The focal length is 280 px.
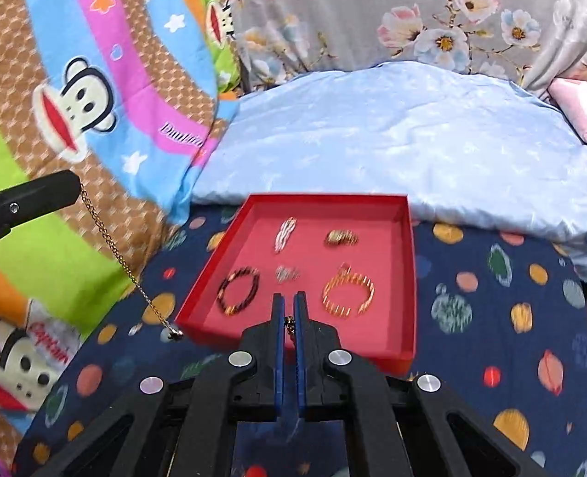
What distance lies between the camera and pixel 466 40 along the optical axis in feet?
2.281

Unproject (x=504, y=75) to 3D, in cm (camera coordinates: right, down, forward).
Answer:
(80.8, -61.2, 72.1)

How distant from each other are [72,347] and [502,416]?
550 millimetres

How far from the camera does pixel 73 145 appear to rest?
15.36 inches

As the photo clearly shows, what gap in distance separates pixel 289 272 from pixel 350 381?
29.9 centimetres

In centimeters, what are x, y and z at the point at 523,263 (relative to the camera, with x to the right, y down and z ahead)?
(32.2, 3.6, 30.1)

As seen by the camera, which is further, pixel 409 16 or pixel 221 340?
pixel 409 16

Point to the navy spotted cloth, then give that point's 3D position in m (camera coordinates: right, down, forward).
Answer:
(494, 337), at (0.221, 0.110, 0.242)

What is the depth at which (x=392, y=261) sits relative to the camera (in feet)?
1.159

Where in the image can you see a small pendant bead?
[174, 333]

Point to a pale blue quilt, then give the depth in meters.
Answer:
(403, 139), 0.532 meters

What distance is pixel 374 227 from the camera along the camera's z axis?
0.404 m

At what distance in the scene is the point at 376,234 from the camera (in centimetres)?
39.3

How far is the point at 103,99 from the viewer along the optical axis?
1.438 feet

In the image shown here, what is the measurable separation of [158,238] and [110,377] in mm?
252

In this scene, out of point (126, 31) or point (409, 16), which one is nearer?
point (126, 31)

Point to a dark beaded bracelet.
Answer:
(238, 290)

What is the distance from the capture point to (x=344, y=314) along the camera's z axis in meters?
0.305

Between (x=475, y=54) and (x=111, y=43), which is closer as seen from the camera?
(x=111, y=43)

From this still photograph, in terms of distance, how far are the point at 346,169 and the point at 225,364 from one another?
43.9cm

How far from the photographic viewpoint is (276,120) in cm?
70.7

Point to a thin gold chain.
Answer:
(122, 258)

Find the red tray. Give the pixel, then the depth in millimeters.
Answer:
(411,272), 288 millimeters
